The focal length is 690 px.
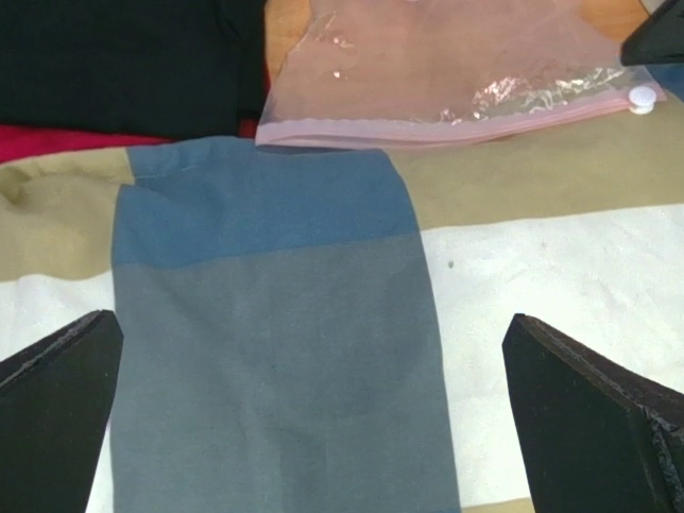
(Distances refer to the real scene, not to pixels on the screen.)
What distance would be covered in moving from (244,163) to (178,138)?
12.7 cm

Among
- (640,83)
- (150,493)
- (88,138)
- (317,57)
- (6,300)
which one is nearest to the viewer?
(150,493)

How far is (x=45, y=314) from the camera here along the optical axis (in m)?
0.345

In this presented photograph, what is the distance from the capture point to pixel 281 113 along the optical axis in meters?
0.475

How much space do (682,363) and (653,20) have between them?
0.582ft

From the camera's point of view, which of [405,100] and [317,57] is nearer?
[405,100]

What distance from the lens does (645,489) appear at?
3.49 inches

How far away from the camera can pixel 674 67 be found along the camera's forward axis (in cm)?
47.9

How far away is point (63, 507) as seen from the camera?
115mm

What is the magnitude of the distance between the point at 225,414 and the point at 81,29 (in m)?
0.341

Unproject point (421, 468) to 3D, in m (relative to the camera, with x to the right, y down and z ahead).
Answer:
(0.037, 0.101, 0.332)

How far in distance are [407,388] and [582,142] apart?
0.189 meters

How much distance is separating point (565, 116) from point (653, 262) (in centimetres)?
11.4

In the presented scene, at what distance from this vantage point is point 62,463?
0.374ft

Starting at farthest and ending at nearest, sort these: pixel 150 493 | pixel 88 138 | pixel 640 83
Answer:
pixel 88 138
pixel 640 83
pixel 150 493

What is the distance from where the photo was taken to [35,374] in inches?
4.06

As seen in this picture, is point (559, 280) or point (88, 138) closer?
point (559, 280)

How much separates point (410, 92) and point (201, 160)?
0.169 m

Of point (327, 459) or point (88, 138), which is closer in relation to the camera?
point (327, 459)

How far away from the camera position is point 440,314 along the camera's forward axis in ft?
1.134

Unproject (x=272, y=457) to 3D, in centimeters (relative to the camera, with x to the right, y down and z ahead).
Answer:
(-3.3, 9.5, 32.7)

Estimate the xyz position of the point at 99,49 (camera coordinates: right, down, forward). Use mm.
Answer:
(-184, -156, 510)

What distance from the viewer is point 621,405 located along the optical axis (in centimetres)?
9.6
